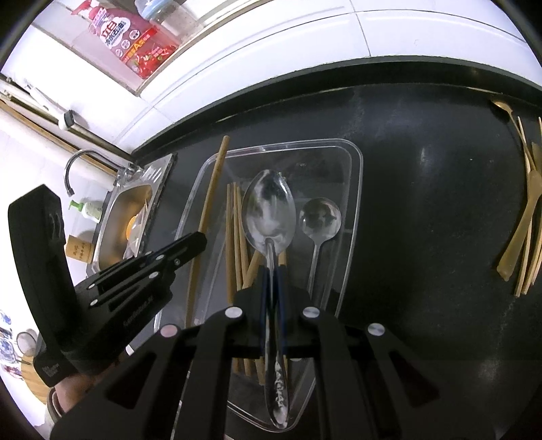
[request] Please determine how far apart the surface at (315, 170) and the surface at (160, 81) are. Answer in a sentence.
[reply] Going straight from the surface at (315, 170) to the surface at (160, 81) covers 36 cm.
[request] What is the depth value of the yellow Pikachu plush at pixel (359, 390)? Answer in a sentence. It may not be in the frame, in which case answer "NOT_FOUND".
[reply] NOT_FOUND
